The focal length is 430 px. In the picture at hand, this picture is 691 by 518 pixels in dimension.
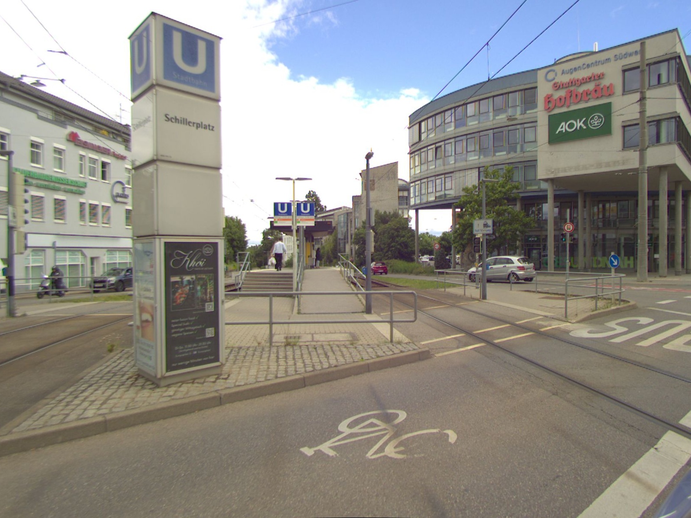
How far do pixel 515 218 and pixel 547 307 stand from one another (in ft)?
78.3

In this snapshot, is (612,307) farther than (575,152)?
No

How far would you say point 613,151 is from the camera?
2720cm

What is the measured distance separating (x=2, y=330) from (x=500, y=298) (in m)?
13.5

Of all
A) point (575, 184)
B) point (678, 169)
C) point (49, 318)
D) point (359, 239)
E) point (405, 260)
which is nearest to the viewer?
point (49, 318)

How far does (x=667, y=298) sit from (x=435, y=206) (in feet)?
123

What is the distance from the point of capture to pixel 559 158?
1165 inches

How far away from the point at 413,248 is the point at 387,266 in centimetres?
628

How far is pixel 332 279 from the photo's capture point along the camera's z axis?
63.8 ft

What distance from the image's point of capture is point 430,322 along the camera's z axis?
9.68 m

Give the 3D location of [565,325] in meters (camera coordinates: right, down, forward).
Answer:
(4.64, 1.34, 8.84)

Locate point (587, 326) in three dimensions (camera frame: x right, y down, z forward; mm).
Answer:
(4985, 1342, 8655)

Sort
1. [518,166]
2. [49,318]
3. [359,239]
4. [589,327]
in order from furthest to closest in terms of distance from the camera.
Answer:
[359,239], [518,166], [49,318], [589,327]

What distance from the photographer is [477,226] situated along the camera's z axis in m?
15.0

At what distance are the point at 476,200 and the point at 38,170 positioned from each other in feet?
102

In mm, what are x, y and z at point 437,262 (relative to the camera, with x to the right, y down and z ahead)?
(8128, 295, 37511)

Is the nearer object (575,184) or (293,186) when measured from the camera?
(293,186)

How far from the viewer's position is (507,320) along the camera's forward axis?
32.5ft

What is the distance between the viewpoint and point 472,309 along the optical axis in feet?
39.9

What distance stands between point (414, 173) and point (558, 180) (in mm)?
20997

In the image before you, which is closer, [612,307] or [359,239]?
[612,307]

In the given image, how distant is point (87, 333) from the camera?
8.49m

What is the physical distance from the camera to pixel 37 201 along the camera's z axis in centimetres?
2760
